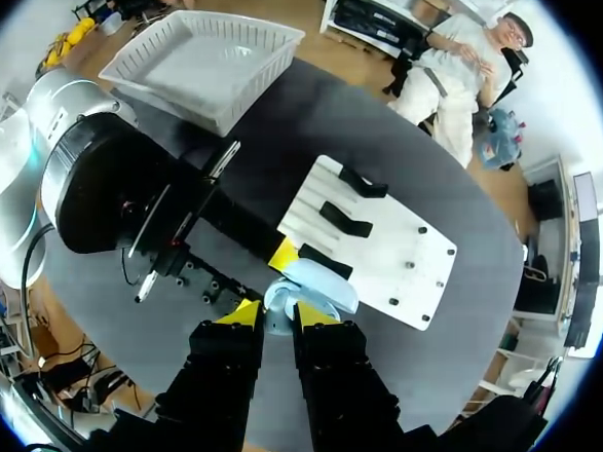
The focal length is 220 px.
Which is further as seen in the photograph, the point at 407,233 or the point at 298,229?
the point at 407,233

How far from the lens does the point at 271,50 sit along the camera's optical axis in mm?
320

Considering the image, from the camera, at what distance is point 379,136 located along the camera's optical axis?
33.7 cm

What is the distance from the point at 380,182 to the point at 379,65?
1.691 meters

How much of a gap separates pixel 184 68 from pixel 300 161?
0.318 meters

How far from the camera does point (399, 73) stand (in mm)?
833

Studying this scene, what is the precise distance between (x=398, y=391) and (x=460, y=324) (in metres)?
0.179

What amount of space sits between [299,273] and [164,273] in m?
0.086

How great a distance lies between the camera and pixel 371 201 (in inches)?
12.10

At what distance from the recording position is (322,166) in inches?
11.91

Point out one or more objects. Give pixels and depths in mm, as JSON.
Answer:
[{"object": "white slotted box", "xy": [200, 59], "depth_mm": 308}, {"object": "white stand plate", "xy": [401, 263], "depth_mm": 302}]

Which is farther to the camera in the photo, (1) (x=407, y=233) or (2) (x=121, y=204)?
(1) (x=407, y=233)

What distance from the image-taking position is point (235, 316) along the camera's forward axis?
0.089m

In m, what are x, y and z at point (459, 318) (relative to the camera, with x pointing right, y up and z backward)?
(0.316, -0.181, -0.316)

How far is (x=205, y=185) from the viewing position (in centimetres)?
11.7

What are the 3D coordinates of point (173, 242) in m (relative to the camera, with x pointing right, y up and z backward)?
(-0.080, -0.011, -0.120)

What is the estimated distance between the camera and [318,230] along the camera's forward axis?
0.949 ft

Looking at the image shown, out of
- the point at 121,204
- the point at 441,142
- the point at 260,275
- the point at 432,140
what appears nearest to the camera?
the point at 121,204
